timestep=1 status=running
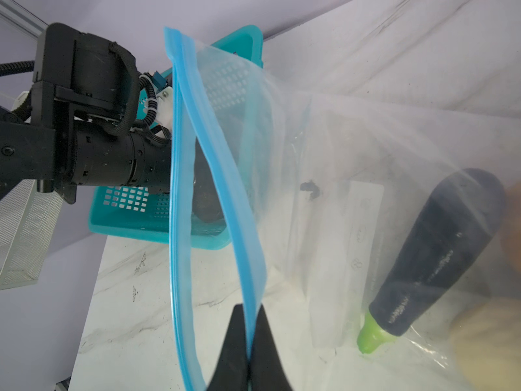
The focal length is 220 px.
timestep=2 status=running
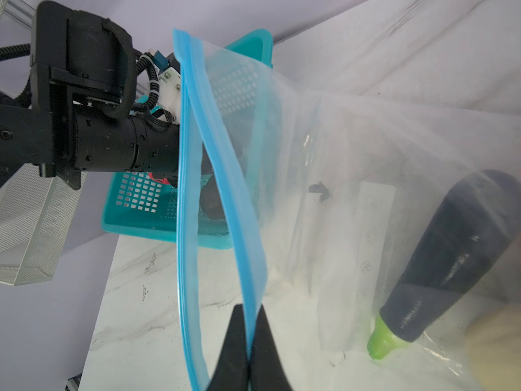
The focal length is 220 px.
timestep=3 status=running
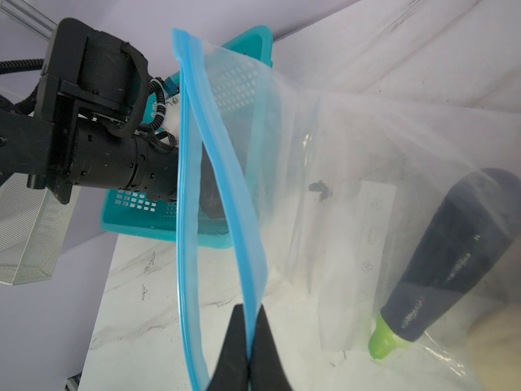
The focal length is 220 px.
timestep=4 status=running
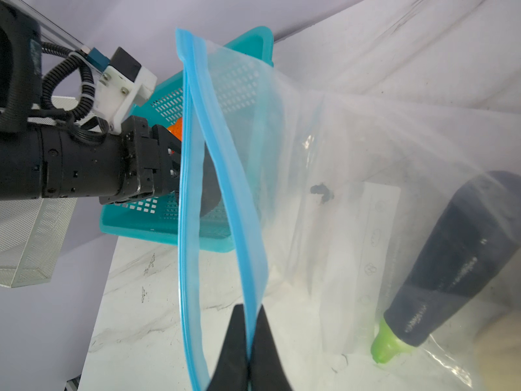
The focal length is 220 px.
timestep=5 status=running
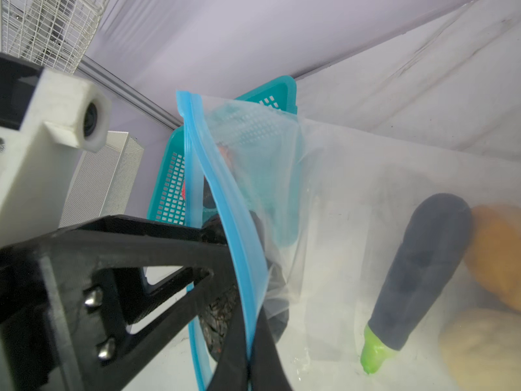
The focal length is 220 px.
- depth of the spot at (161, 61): 50 centimeters.
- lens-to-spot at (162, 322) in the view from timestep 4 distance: 38 centimeters.
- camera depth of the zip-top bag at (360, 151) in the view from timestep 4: 27 centimeters.
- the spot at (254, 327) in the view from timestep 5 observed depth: 8 centimeters.
